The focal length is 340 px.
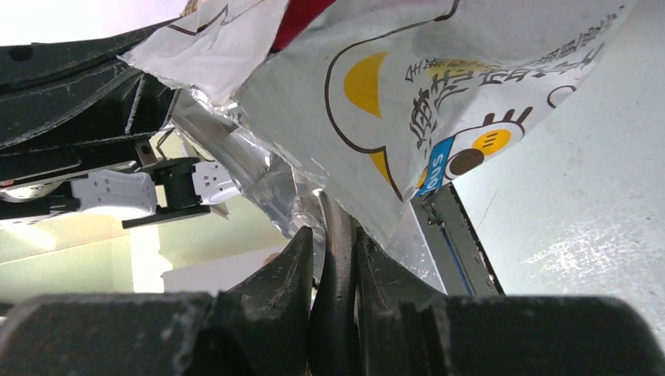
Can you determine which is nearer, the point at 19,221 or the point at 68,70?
the point at 68,70

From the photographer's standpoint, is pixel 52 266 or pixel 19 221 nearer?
pixel 19 221

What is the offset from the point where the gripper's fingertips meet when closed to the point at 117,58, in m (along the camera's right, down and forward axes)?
(-0.110, -0.084, 0.020)

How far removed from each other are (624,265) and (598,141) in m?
0.092

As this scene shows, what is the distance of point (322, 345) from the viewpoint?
3.65 inches

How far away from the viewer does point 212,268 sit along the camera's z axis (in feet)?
7.131

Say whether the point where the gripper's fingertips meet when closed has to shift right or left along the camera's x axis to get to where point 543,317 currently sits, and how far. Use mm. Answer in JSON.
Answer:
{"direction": "right", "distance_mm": 21}

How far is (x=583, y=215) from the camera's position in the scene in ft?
0.870

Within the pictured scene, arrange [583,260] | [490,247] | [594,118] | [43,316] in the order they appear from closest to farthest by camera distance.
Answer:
[43,316] → [594,118] → [583,260] → [490,247]

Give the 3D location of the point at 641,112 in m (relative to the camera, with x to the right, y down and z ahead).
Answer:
(0.194, -0.048, 0.212)

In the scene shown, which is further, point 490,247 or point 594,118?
point 490,247

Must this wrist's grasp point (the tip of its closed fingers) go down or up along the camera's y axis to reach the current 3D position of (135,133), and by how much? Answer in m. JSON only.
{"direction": "up", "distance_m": 0.053}

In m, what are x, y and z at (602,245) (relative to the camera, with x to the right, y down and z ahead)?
(0.204, 0.044, 0.255)

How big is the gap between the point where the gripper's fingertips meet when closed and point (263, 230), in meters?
2.029

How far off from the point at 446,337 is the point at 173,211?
55.4cm

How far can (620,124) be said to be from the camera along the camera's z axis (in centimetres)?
22.5

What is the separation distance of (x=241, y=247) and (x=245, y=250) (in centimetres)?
3.6

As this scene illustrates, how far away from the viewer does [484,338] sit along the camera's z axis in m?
0.031

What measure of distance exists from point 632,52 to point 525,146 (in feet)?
0.360

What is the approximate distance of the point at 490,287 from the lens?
399 millimetres

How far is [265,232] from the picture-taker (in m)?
2.134

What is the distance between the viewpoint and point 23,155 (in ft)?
0.574

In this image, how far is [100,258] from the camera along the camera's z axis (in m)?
1.984

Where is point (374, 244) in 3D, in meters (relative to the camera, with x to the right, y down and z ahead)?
(0.013, 0.019, 0.114)

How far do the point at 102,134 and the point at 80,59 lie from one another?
0.048 meters

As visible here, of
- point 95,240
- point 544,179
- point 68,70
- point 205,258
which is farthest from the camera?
point 205,258

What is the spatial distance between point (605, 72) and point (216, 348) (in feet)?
0.959
